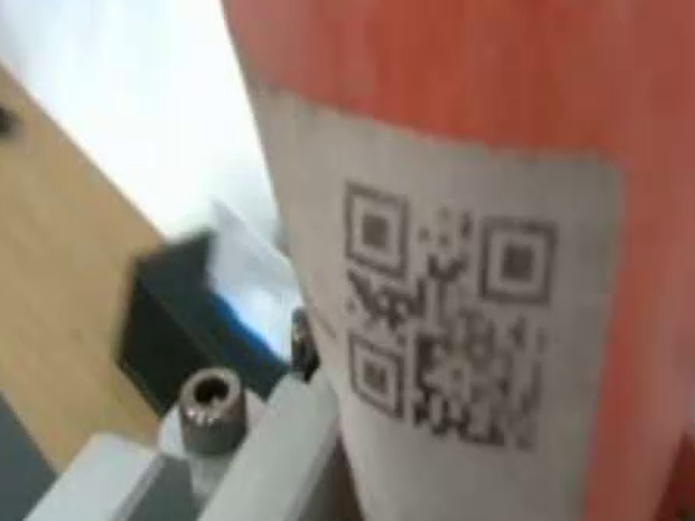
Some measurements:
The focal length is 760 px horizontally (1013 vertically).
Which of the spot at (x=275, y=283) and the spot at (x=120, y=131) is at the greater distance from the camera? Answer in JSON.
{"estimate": "spot at (x=120, y=131)"}

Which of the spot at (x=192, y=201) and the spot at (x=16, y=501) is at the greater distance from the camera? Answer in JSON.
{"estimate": "spot at (x=192, y=201)"}

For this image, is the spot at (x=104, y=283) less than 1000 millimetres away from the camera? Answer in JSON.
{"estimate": true}

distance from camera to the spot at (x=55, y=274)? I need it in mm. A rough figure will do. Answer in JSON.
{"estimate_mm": 758}

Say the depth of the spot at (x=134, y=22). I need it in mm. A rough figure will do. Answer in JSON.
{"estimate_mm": 855}

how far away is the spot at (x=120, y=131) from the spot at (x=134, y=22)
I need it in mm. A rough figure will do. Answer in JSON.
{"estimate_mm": 104}

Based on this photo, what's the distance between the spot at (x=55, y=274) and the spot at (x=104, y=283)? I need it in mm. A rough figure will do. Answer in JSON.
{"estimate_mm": 48}

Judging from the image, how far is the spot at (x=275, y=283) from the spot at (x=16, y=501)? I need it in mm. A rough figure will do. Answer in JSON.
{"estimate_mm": 235}

